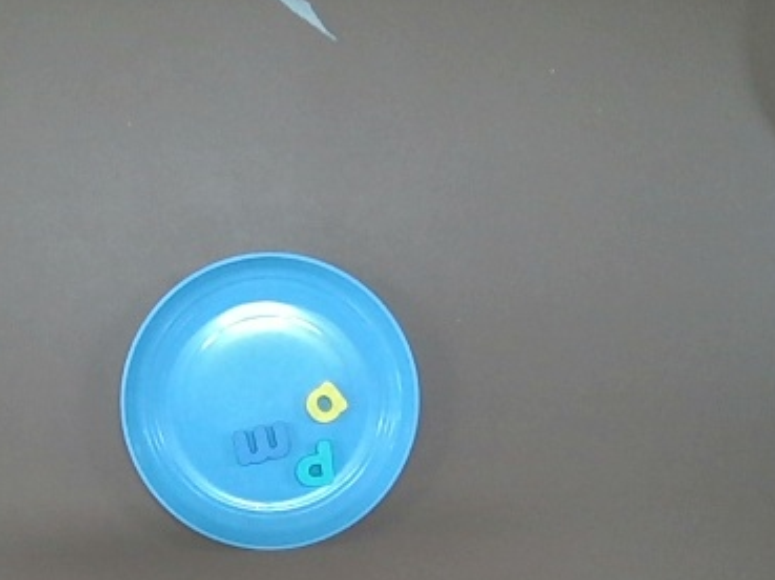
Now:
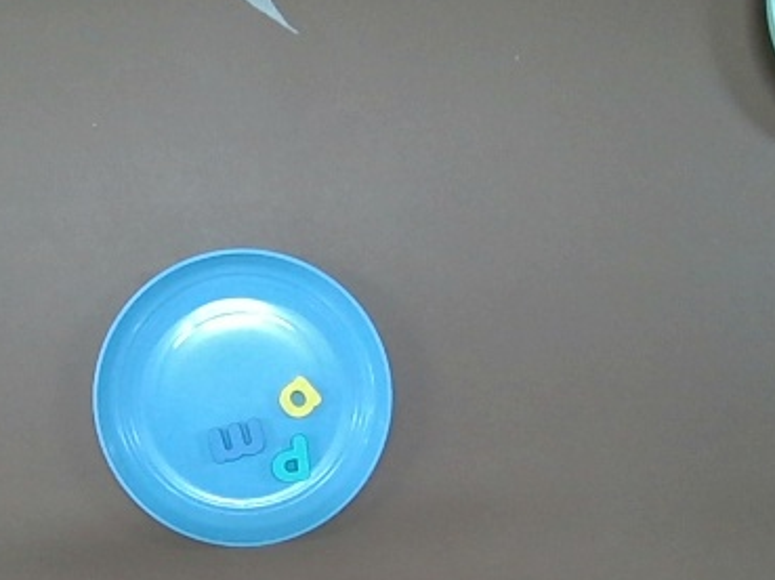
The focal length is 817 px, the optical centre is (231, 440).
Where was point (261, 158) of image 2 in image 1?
[295, 163]
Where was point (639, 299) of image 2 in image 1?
[666, 315]
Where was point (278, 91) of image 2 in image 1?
[314, 96]
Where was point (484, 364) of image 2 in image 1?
[510, 375]
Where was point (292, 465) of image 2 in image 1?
[317, 470]
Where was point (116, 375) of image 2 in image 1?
[144, 374]
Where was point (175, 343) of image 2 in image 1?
[203, 344]
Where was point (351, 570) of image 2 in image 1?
[371, 576]
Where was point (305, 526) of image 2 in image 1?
[328, 531]
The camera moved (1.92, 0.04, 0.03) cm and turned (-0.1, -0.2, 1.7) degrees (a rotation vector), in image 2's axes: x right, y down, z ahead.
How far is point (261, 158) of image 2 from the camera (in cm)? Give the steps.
Match in image 1: (295, 163)
Lens distortion: small
Without the rotation = (295, 163) rotated by (0.1, 0.2, -1.7) degrees = (290, 160)
Parallax in x = 290 - 261 = 29 px
Pixels from centre = 290 - 231 = 59 px
Depth = (focal length · move right - pixels from centre · move ahead) / parallax = (817 · 1.92 - 59 · 0.03) / 29 = (1568.64 - 1.77) / 29 = 1566.87 / 29 = 54.0 cm
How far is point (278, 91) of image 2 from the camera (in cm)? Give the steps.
Match in image 1: (314, 96)
Lens distortion: small
Without the rotation = (314, 96) rotated by (0.1, 0.2, -1.7) degrees = (307, 92)
Parallax in x = 307 - 278 = 29 px
Pixels from centre = 307 - 231 = 76 px
Depth = (focal length · move right - pixels from centre · move ahead) / parallax = (817 · 1.92 - 76 · 0.03) / 29 = (1568.64 - 2.28) / 29 = 1566.36 / 29 = 54.0 cm
